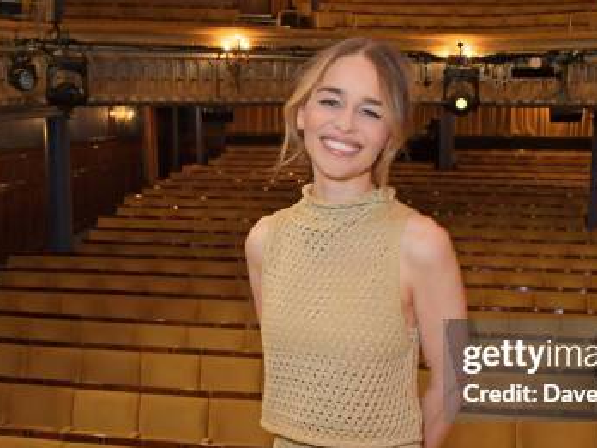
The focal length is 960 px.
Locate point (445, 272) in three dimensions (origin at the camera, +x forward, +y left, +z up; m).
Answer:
(1.21, -0.19, -0.06)

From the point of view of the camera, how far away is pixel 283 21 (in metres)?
16.4

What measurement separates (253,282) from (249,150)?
18082 millimetres

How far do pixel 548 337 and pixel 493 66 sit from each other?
18.7 feet

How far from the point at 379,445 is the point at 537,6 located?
54.6 feet

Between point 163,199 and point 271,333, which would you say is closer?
point 271,333

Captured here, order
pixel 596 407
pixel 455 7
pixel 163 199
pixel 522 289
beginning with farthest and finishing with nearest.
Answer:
pixel 455 7, pixel 163 199, pixel 522 289, pixel 596 407

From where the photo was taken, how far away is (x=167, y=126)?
1811cm

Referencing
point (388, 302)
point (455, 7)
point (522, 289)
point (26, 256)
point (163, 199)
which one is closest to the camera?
point (388, 302)

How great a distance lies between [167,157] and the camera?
1808 centimetres

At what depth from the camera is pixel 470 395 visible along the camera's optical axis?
640cm

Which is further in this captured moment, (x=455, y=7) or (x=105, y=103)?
(x=455, y=7)

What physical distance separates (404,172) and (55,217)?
21.6 feet

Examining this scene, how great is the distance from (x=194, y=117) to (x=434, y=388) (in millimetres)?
17038

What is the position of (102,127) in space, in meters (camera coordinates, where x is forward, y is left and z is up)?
(15.60, 3.12, 1.52)

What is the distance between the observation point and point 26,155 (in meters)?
13.2

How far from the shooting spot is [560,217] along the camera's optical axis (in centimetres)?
1257

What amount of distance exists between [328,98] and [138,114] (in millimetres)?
15813

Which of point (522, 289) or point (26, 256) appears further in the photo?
point (26, 256)

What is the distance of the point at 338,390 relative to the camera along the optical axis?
123 centimetres

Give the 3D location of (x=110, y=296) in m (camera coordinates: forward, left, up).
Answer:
(8.73, 1.68, -0.65)

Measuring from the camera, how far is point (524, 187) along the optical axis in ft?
50.0

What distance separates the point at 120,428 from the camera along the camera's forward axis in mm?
6142
